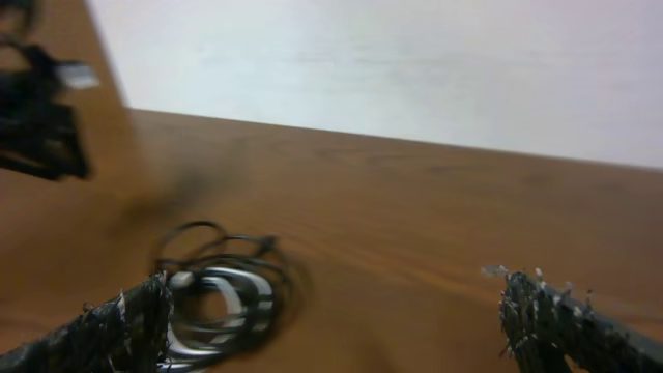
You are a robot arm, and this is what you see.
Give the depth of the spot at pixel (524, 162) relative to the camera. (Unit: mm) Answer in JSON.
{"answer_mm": 512}

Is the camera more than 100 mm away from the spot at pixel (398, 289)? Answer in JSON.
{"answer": true}

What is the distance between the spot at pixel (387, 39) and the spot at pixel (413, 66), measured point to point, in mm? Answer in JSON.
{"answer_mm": 62}

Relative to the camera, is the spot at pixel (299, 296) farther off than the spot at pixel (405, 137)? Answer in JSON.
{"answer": false}

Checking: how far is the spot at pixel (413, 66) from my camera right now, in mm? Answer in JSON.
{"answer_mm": 552}

